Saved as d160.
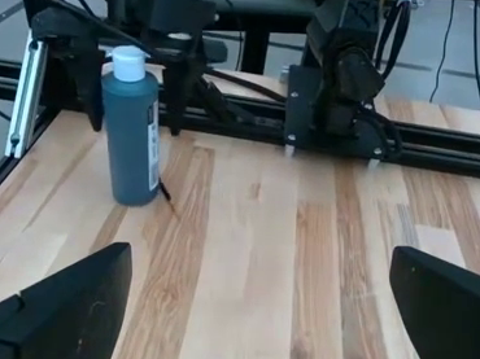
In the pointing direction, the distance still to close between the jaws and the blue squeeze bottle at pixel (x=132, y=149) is 298 millimetres.
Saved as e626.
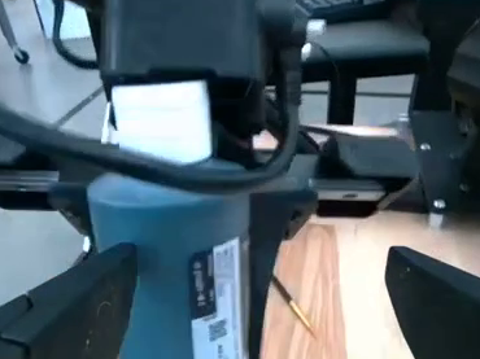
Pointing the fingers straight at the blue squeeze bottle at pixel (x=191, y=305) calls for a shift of 20 millimetres left and 20 millimetres down.
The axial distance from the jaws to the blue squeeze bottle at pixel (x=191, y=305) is 8 millimetres.
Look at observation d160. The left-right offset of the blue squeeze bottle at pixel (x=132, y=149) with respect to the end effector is 98 millimetres left.
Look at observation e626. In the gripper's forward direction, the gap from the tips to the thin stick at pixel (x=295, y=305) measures 191 millimetres.
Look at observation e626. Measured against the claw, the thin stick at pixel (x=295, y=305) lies right.
